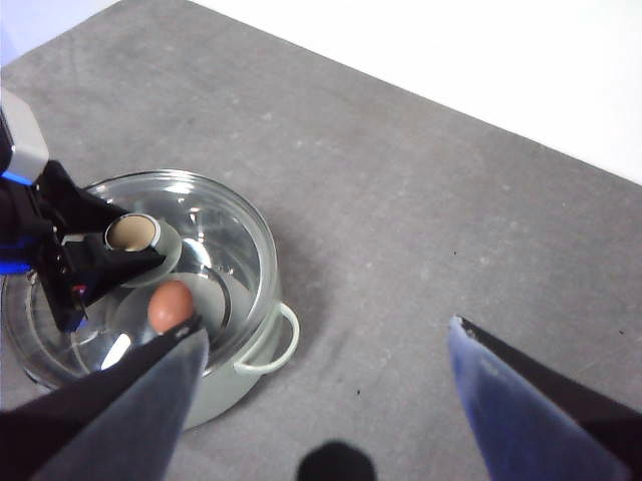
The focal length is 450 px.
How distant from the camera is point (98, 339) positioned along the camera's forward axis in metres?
0.482

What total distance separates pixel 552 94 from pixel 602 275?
0.927ft

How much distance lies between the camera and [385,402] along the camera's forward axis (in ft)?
1.635

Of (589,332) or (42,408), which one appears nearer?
(42,408)

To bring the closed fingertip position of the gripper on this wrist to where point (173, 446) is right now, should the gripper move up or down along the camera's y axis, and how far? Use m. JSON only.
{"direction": "down", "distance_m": 0.022}

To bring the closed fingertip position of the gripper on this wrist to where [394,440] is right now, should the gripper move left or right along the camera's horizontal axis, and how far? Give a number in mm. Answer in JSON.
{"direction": "right", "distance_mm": 69}

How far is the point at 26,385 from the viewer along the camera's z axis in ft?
1.568

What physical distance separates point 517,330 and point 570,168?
0.318 metres

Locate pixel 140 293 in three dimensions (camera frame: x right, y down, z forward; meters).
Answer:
(-0.217, 0.062, 0.523)

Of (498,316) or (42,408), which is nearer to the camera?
(42,408)

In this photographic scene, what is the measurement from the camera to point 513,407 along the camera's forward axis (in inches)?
3.77

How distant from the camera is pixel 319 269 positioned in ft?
1.928

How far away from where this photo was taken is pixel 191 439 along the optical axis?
1.518 feet

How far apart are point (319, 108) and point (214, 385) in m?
0.513

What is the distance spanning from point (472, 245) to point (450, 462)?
0.928 ft

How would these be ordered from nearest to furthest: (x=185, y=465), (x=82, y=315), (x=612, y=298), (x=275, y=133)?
(x=82, y=315)
(x=185, y=465)
(x=612, y=298)
(x=275, y=133)

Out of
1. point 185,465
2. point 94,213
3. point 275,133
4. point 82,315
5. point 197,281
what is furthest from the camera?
point 275,133

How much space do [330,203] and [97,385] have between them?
0.570 metres

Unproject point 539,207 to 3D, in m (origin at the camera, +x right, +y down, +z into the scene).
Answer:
(0.311, -0.046, 0.672)

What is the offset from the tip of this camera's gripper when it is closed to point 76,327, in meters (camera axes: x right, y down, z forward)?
(-0.188, 0.040, 0.206)

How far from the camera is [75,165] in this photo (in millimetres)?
650

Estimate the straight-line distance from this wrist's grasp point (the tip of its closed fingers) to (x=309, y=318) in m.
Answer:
0.421

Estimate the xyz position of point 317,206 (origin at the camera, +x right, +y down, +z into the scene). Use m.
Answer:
(-0.016, -0.046, 0.644)

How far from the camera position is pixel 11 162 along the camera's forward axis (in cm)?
30.4

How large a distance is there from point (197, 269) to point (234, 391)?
0.542 ft

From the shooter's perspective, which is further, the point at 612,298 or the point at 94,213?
the point at 612,298

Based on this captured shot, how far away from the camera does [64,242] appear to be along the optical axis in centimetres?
36.0
